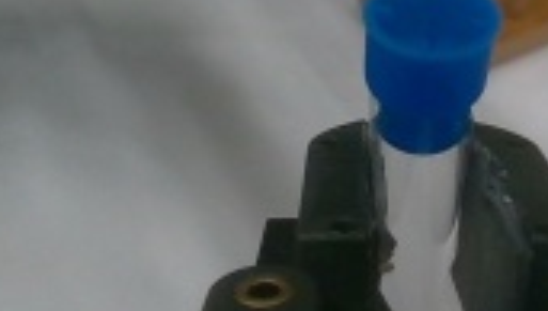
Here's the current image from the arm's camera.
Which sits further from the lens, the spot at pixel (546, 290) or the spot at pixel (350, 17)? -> The spot at pixel (350, 17).
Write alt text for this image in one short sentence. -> A clear tube with a blue cap held between dark gripper jaws over a pale surface.
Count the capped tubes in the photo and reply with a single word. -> One
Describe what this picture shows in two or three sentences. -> A dark gripper holds a clear tube with a bright blue cap on top. Behind it is a blurry, pale grey-white surface. A bit of something brown shows in the top right corner.
